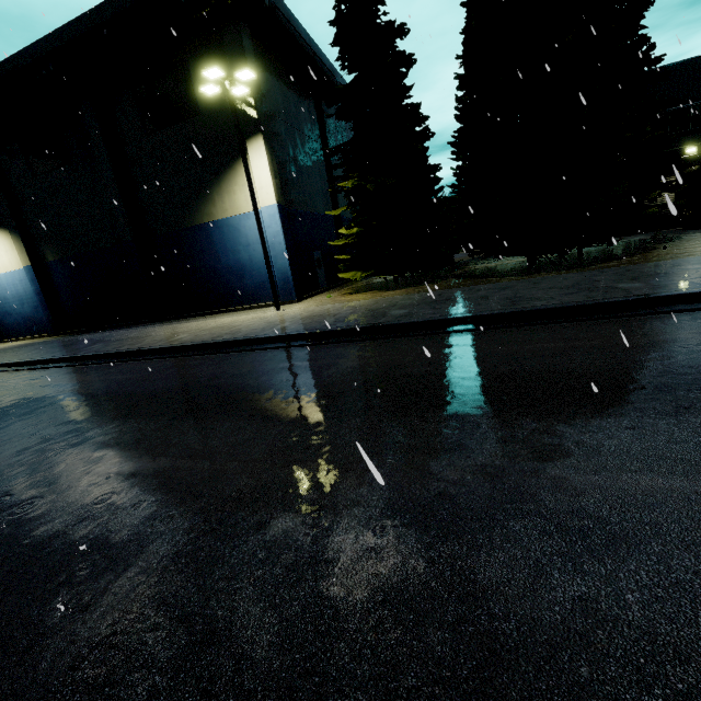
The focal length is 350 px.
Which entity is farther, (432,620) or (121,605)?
(121,605)

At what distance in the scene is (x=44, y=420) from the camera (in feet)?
22.7

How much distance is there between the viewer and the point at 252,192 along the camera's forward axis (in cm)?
1570

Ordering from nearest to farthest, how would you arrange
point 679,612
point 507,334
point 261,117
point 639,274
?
point 679,612 → point 507,334 → point 639,274 → point 261,117

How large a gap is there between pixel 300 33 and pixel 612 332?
25205mm

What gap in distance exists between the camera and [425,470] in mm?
3340

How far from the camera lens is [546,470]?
10.0 ft

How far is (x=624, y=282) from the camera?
892 centimetres

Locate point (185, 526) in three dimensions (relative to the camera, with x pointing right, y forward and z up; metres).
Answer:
(-1.48, 3.15, -1.58)

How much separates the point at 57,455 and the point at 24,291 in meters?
30.2

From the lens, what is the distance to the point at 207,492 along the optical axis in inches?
142

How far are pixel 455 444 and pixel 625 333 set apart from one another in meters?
4.52

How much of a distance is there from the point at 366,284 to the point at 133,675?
886 inches

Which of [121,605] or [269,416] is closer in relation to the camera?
[121,605]

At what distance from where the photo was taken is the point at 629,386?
4.24m

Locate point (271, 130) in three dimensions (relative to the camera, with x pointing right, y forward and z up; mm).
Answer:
(-4351, 19203, 12032)

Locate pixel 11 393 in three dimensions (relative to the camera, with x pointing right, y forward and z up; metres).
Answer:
(-9.47, 9.79, -1.21)

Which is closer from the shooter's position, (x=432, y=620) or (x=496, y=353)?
(x=432, y=620)

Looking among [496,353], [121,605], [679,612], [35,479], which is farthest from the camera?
[496,353]

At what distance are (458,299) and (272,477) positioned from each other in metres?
8.58

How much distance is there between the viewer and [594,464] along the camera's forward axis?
9.89 feet

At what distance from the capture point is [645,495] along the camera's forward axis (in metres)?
2.60

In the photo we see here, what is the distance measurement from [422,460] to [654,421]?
2330 mm
